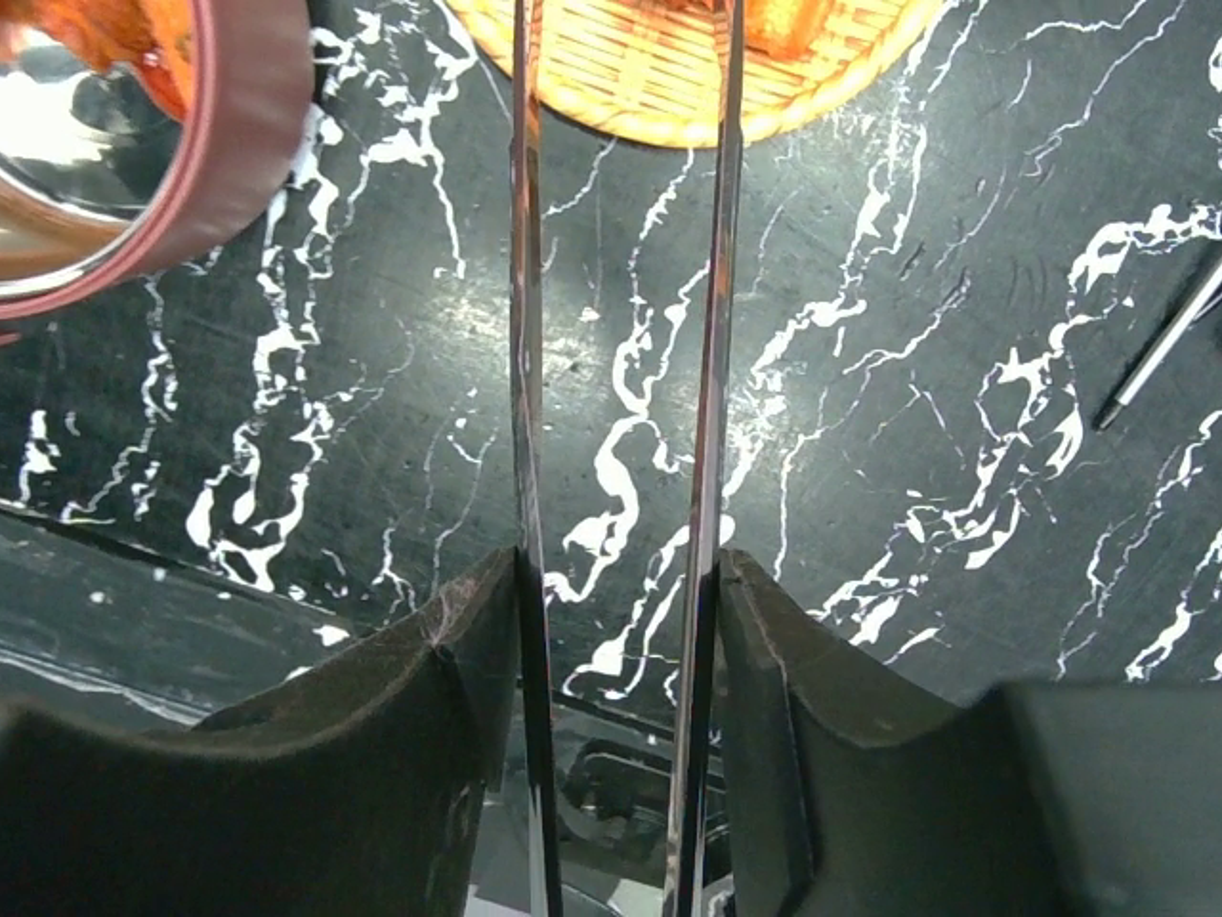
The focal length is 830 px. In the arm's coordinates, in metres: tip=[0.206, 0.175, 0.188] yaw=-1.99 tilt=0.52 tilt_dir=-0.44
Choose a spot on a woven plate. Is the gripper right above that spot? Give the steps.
Woven plate: at (631, 65)
Where the gripper would land: (624, 351)
Gap right in the picture ~ 0.004 m
Gap up in the picture ~ 0.097 m
Picture right, in the arm's axes = (cos(yaw), sin(yaw)) = (cos(-1.99), sin(-1.99)) = (-0.407, -0.913)
Picture up, in the arm's axes = (-sin(yaw), cos(yaw)) = (0.913, -0.407)
Move = gap right * picture right + gap up * picture up = 0.004 * (-0.407, -0.913) + 0.097 * (0.913, -0.407) = (0.087, -0.043) m
New position = tip + move = (0.206, 0.175) + (0.087, -0.043) = (0.293, 0.132) m
Length of the move = sqrt(0.087**2 + (-0.043)**2) = 0.097 m
Lined up (within 0.02 m)? 0.097 >= 0.02, so no
